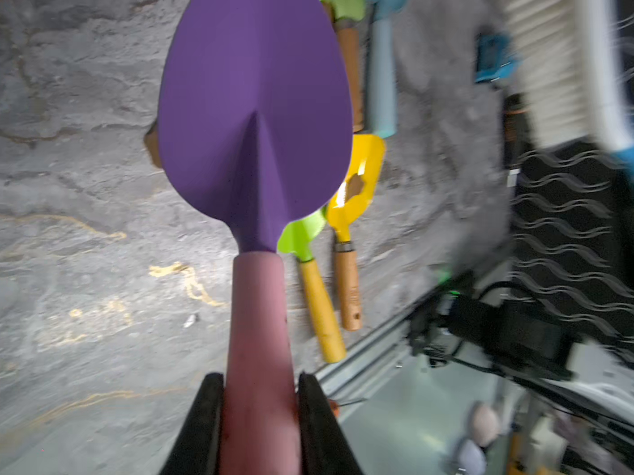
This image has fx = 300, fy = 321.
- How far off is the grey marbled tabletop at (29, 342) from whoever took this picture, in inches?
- 6.2 inches.
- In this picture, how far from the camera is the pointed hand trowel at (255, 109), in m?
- 0.104 metres.
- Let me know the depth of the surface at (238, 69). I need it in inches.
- 3.9 inches.
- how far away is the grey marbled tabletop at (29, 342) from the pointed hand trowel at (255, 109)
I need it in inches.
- 7.5 inches.
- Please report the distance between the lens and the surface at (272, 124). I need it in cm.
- 10.6 centimetres.
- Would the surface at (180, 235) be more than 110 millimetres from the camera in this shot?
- Yes.
